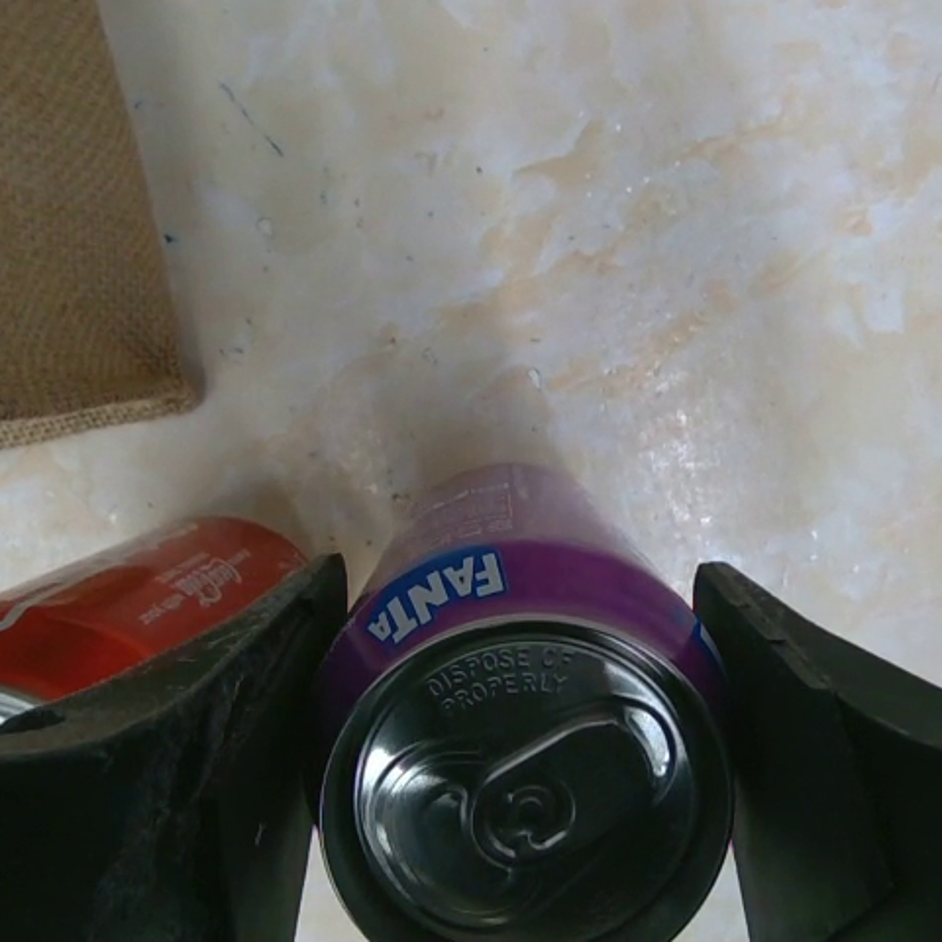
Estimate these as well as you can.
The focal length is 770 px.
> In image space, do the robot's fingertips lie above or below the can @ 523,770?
above
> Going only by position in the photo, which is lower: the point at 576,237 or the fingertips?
the fingertips
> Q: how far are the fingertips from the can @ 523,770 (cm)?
5.3
